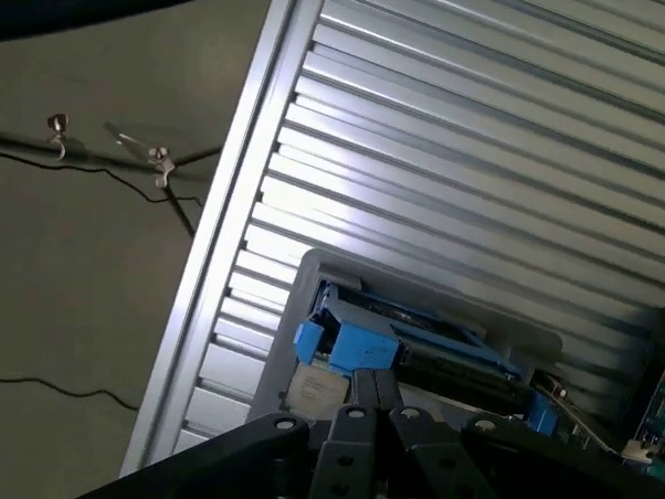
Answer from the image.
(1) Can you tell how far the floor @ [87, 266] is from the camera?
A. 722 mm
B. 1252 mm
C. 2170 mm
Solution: B
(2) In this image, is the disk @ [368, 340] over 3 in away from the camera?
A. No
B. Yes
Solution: B
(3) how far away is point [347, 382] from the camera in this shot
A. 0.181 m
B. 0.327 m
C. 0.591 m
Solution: B
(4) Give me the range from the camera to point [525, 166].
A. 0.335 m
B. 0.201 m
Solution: A
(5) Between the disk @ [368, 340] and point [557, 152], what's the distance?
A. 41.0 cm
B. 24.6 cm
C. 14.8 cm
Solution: B
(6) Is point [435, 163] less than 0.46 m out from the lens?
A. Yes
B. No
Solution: A
